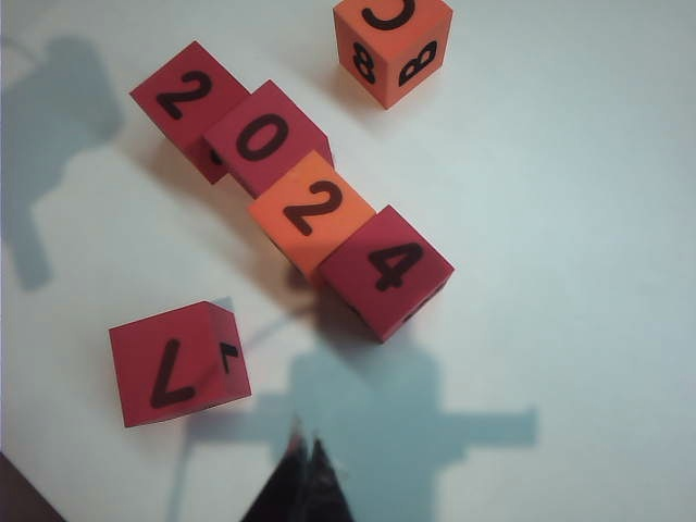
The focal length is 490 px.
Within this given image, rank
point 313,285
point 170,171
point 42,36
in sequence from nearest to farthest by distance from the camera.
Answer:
1. point 313,285
2. point 170,171
3. point 42,36

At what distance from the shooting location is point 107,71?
34.9 centimetres

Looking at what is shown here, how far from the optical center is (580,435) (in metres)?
0.28

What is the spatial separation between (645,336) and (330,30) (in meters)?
0.28

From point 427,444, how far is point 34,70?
36.8 centimetres

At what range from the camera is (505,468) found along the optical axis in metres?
0.27

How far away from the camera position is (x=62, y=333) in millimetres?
305

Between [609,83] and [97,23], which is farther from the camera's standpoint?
[97,23]

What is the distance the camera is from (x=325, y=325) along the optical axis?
0.30 m

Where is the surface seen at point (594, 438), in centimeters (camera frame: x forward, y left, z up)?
(27.6, -13.3, -10.0)

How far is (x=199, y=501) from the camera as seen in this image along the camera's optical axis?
10.93 inches

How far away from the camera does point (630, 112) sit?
322 millimetres

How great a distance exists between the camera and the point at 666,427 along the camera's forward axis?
0.903ft

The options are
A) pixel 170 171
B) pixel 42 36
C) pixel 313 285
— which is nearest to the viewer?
pixel 313 285

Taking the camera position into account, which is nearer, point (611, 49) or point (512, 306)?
point (512, 306)

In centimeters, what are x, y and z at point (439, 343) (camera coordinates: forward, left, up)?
(29.2, -5.1, -5.0)

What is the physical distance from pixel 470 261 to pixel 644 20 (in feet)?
0.69

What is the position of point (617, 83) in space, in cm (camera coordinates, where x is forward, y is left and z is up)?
(32.8, -17.3, 11.6)

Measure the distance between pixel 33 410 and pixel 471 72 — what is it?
1.142 feet

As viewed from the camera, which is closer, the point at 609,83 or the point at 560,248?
the point at 560,248

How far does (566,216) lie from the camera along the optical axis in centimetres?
30.7

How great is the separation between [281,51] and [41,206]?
190mm

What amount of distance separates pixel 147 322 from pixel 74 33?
0.24m
